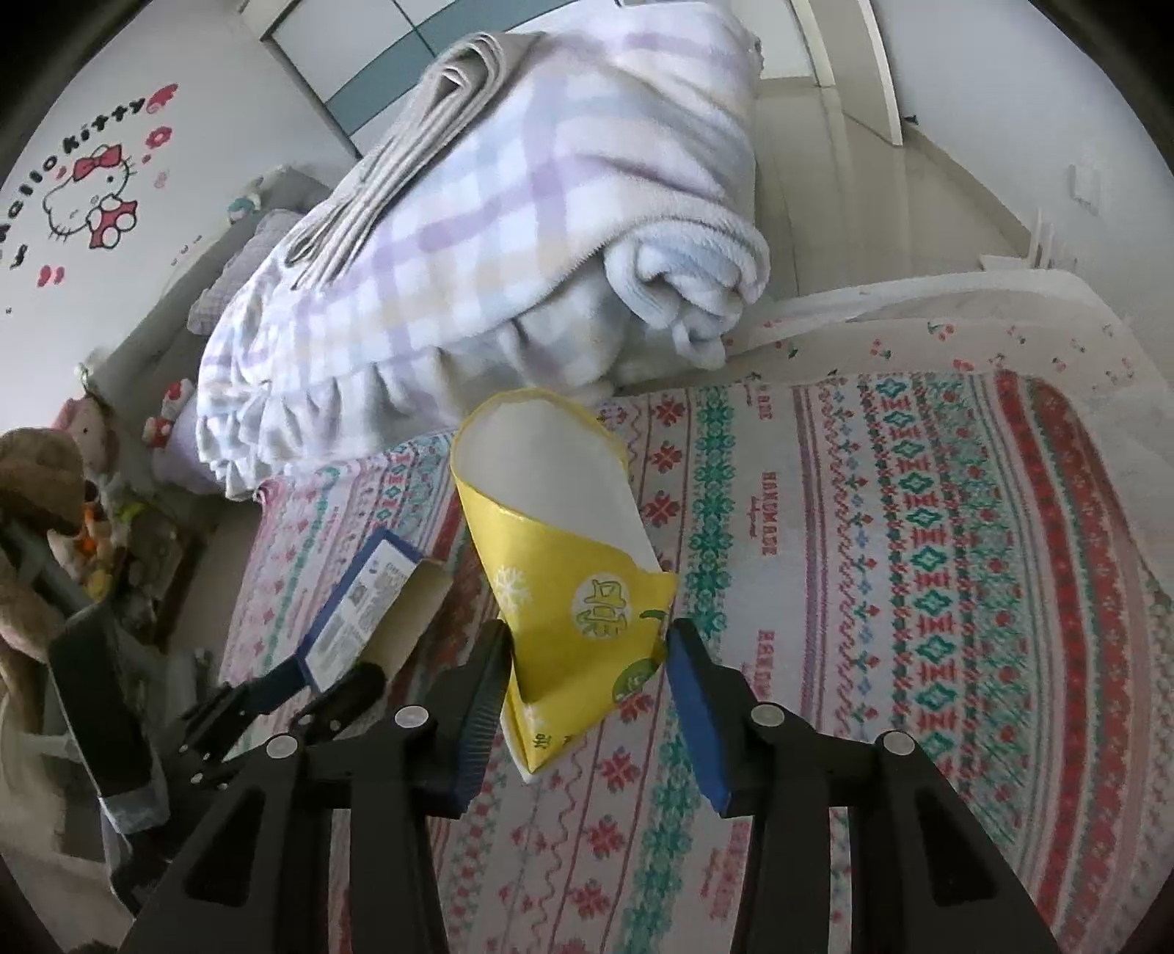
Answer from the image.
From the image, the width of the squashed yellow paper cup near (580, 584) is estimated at 4.4 cm.
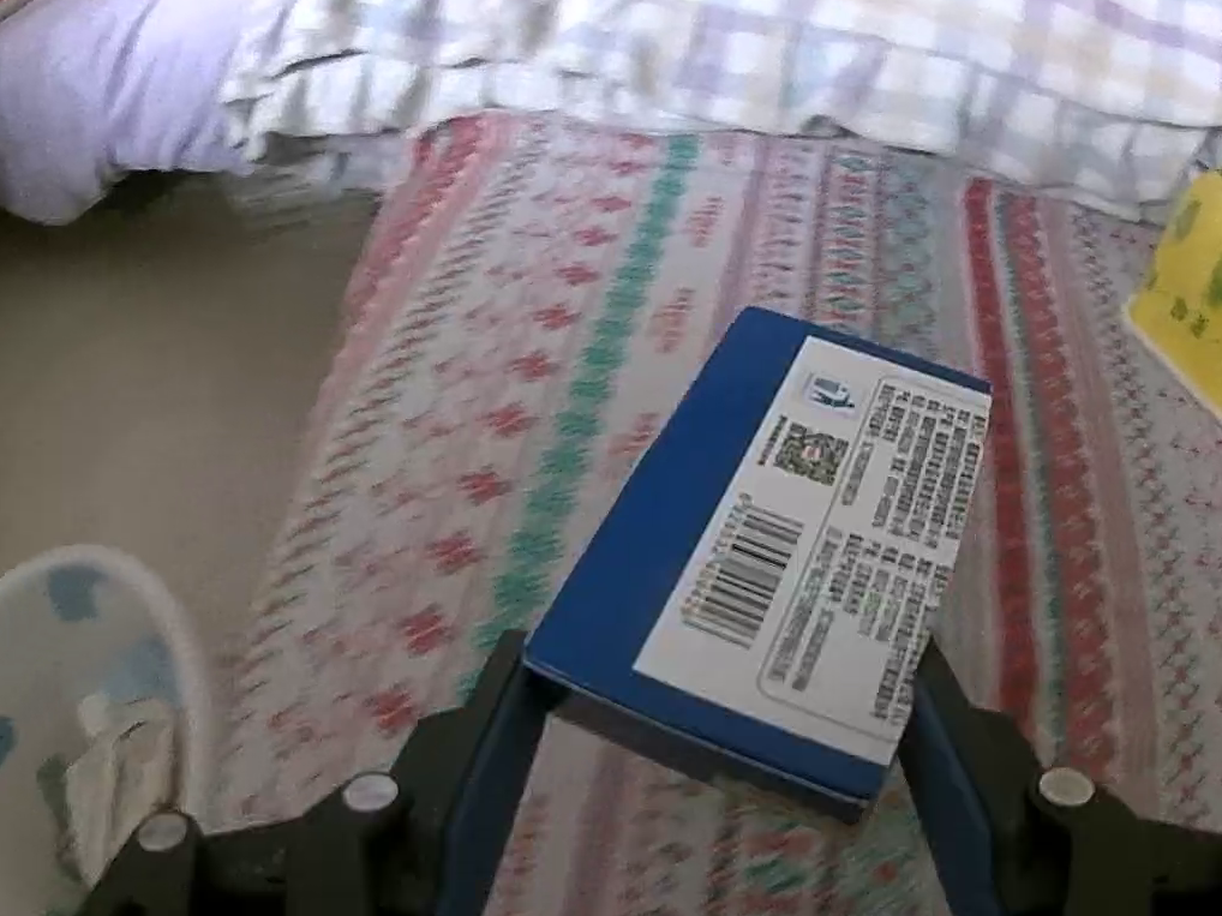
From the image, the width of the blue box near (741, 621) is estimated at 5.4 cm.
